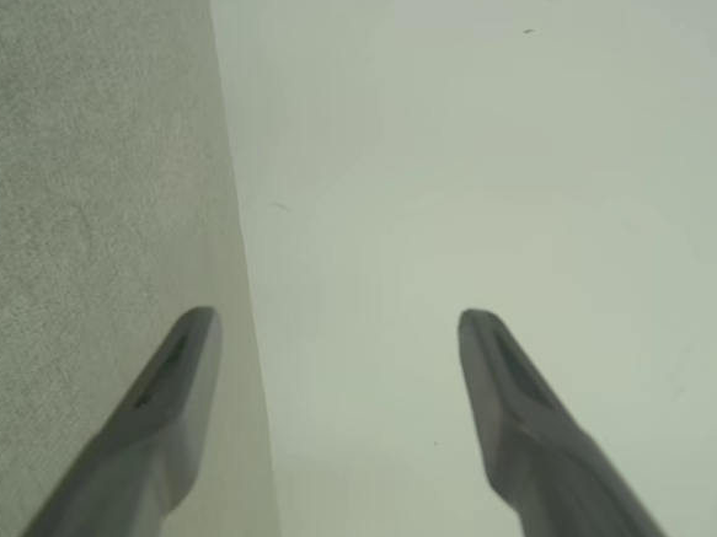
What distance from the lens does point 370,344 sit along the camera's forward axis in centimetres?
77.3

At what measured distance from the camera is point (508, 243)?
27.40 inches

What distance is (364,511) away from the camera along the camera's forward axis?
95.1 centimetres

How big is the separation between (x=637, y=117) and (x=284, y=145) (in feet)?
1.18

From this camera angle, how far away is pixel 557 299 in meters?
0.73

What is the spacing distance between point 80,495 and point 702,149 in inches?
27.76

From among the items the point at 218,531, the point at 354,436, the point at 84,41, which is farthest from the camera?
the point at 354,436

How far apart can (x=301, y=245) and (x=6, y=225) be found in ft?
1.74

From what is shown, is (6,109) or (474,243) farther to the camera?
(474,243)

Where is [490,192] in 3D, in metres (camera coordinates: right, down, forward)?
(0.142, -0.082, 0.663)

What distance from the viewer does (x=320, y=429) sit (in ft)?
2.80

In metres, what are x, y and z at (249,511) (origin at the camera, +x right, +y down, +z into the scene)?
(-0.090, 0.202, 0.473)

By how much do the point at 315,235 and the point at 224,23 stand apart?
0.24 meters

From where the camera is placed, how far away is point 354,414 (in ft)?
2.75

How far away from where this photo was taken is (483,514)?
3.134ft

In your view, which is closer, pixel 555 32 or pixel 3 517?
pixel 3 517

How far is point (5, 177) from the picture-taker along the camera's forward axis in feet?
0.54

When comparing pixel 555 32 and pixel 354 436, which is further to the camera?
pixel 354 436

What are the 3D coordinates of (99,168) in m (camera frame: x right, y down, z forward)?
(-0.096, -0.037, 0.215)

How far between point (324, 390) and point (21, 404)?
2.155ft

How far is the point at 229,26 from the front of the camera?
56.9 centimetres

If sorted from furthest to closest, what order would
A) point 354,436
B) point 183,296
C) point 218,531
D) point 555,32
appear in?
point 354,436, point 555,32, point 218,531, point 183,296

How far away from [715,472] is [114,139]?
38.70 inches
